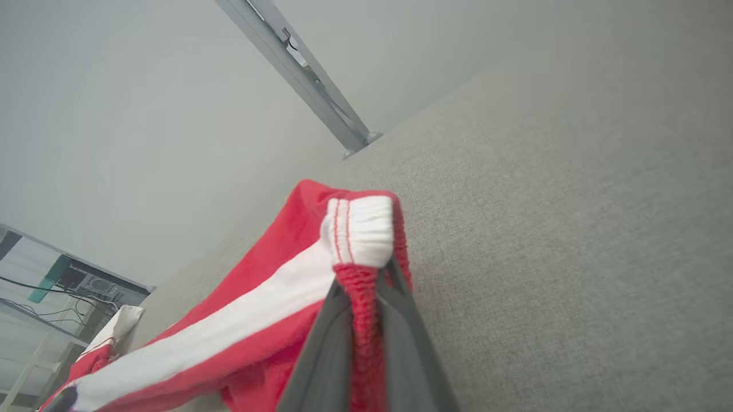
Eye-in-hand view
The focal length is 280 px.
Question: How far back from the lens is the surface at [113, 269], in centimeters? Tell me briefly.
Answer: Close to 94.5 centimetres.

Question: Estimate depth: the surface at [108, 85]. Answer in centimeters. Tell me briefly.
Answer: Approximately 53.7 centimetres.

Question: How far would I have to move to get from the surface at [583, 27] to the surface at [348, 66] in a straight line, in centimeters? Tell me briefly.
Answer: roughly 39.0 centimetres

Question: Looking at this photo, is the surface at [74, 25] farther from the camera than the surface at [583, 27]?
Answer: yes

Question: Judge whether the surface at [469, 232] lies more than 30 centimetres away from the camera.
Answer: no

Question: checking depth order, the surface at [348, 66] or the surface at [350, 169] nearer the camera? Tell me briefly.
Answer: The surface at [350, 169], by the look of it.

